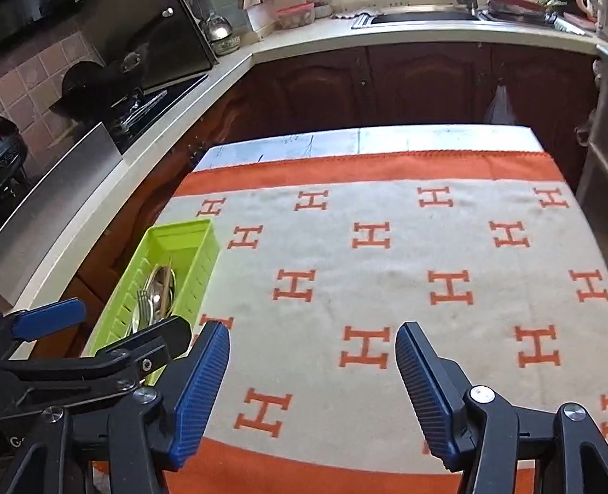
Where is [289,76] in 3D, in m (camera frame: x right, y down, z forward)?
(-0.049, -0.540, 0.965)

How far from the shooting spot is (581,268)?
29.4 centimetres

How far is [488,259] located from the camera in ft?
1.131

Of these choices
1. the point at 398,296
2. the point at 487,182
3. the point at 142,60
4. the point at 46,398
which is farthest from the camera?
the point at 142,60

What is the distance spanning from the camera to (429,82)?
86.4 centimetres

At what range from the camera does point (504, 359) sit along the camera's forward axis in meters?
0.265

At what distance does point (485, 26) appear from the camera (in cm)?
70.4

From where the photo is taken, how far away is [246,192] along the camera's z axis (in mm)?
552

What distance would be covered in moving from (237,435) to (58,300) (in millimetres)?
359

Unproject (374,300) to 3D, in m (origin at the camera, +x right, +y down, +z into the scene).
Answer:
(0.075, 0.057, 0.353)

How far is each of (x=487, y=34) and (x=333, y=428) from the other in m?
0.989

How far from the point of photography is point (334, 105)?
100.5 centimetres

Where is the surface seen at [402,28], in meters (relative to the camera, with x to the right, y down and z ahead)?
(0.275, -0.620, 0.773)

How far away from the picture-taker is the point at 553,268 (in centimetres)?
30.9

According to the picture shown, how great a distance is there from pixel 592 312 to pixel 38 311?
48.8 cm

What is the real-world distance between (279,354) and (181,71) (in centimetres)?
96.1

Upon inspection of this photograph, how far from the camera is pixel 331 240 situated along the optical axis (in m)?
0.428

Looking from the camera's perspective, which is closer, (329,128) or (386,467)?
(386,467)

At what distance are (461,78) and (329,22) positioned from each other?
1.793 ft

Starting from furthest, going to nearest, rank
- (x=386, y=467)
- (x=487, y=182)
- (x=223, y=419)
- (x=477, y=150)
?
(x=477, y=150) → (x=487, y=182) → (x=223, y=419) → (x=386, y=467)

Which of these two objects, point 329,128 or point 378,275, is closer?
point 378,275

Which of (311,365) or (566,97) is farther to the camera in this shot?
(566,97)

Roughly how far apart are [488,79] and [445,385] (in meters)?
1.022
